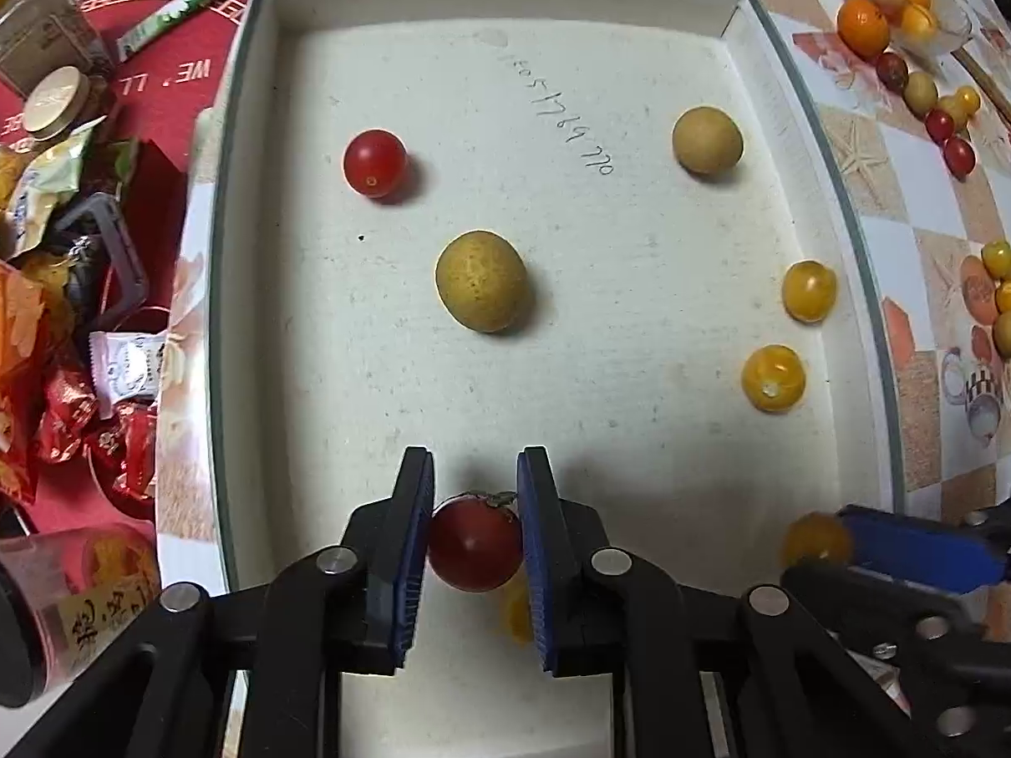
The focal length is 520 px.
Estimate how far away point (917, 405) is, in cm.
16.9
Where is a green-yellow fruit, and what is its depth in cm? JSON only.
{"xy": [481, 281], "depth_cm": 13.6}
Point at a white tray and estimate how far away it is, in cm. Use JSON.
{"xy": [556, 9], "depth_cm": 18.7}
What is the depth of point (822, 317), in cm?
15.9
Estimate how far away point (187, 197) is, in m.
0.352
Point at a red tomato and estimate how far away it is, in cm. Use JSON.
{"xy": [475, 544], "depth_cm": 11.0}
